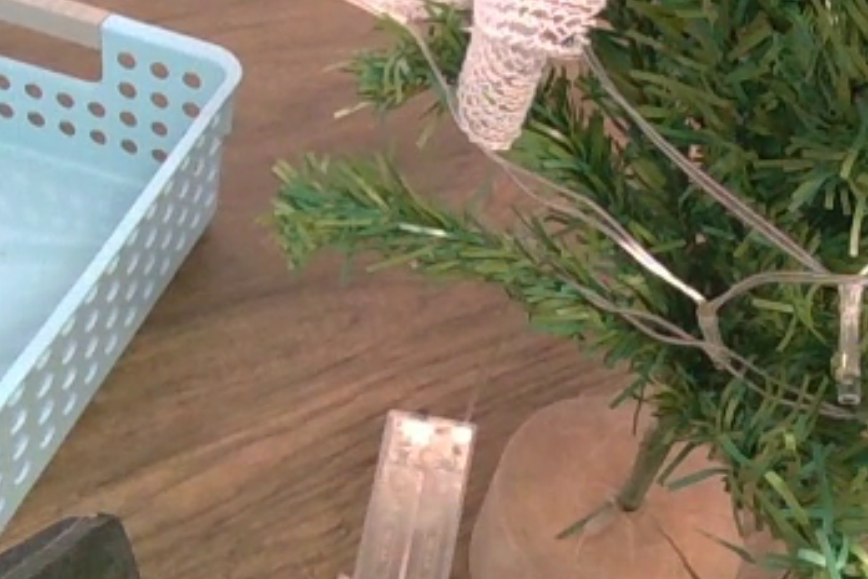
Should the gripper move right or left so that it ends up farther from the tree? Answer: Left
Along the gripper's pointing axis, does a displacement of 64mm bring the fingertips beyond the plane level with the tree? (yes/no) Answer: No
